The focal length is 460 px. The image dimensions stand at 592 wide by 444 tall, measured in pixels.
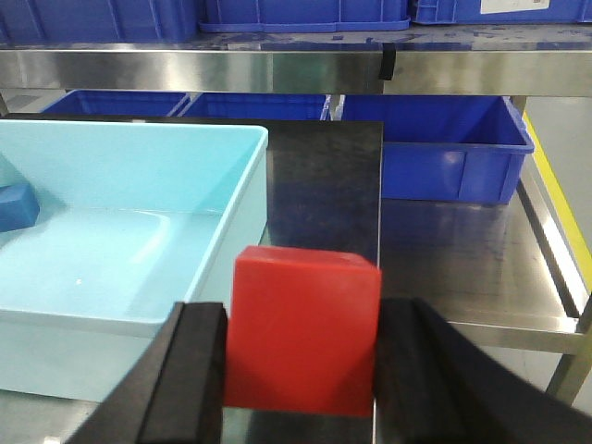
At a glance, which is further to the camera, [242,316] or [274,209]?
[274,209]

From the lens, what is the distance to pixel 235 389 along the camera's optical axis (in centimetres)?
10.6

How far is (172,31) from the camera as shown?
68.4 cm

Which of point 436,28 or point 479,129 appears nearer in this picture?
point 436,28

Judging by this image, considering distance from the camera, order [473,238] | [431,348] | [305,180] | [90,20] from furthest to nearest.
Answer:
[473,238], [90,20], [305,180], [431,348]

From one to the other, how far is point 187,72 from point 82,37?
0.206m

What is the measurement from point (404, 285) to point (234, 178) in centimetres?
58.0

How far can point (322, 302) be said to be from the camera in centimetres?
10.2

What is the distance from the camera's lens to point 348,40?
2.137 ft

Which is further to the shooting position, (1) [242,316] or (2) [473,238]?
(2) [473,238]

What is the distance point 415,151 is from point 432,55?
0.527m

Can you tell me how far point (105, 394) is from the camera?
0.983ft

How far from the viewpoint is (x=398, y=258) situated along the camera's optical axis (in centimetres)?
98.4

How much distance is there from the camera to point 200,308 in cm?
10.8

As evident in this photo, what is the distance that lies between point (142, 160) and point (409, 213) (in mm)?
786

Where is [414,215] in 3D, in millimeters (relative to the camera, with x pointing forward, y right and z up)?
(1101, 287, -21)

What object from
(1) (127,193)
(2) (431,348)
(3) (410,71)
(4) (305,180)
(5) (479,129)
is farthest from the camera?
(5) (479,129)

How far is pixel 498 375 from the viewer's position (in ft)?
0.262

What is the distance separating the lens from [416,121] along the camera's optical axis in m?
1.256

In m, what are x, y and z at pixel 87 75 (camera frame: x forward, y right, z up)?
(0.670, -0.302, 0.191)

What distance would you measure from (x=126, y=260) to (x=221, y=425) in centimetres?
35.1

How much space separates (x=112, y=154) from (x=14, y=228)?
127 mm

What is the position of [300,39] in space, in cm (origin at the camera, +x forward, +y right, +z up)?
(67.4, 0.7, 24.6)
